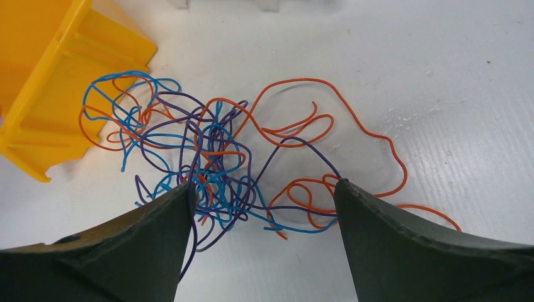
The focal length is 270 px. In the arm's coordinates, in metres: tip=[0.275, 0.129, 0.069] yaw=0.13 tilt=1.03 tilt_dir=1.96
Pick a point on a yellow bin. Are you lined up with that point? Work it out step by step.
Yellow bin: pixel (73, 40)
Spot straight below the gripper: (291, 181)
Gap right in the image ≈ -0.138 m
Gap up in the image ≈ 0.101 m
Image right, in the arm's axes = (cos(yaw), sin(yaw)) = (cos(0.13), sin(0.13)) = (0.992, 0.130)
Image up, in the arm's axes = (-sin(yaw), cos(yaw)) = (-0.130, 0.992)
Move = gap right × image right + gap up × image up = -0.138 × (0.992, 0.130) + 0.101 × (-0.130, 0.992) = (-0.150, 0.082) m
Goal = tip + move = (0.275, 0.129) + (-0.150, 0.082) = (0.125, 0.211) m
Distance to move = √((-0.150)² + 0.082²) = 0.171 m
Lined up (within 0.02 m)? 0.171 ≥ 0.02, so no
